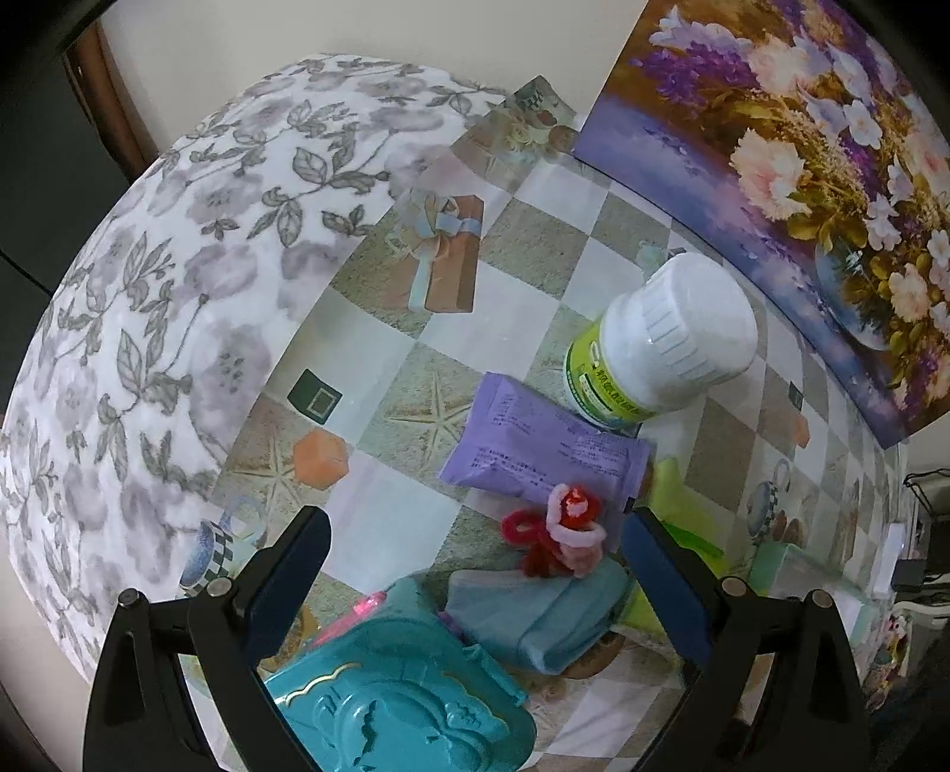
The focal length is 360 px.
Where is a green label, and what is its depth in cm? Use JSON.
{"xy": [605, 384], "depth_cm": 15.6}
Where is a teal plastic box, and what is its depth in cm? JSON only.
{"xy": [404, 700], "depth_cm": 8.0}
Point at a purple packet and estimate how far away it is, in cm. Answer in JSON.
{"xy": [547, 452], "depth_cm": 17.8}
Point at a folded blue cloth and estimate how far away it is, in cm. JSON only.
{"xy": [533, 618], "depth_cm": 12.6}
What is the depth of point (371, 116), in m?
0.238
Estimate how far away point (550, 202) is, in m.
0.236
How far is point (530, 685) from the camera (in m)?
0.165
